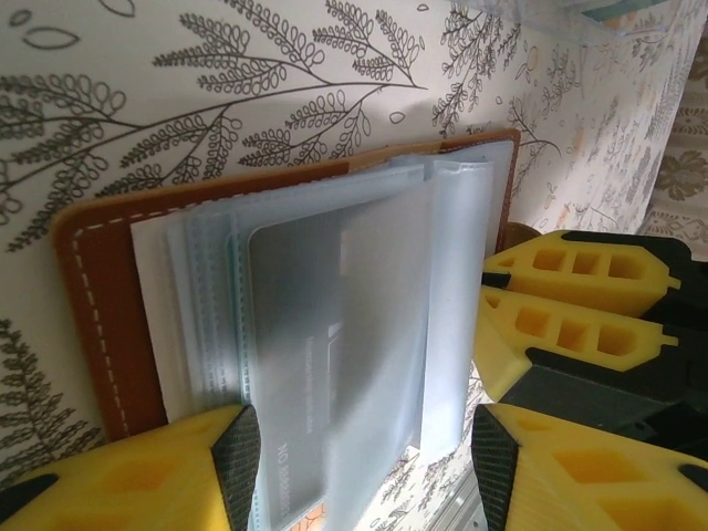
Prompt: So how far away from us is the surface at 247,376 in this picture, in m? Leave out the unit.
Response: 0.090

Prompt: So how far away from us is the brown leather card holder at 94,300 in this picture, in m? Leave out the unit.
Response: 0.068

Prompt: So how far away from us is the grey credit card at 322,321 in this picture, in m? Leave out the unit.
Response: 0.099

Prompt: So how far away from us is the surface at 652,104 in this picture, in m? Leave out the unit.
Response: 0.370

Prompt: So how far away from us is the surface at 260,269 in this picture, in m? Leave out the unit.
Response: 0.083

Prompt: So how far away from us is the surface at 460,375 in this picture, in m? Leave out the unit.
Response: 0.140

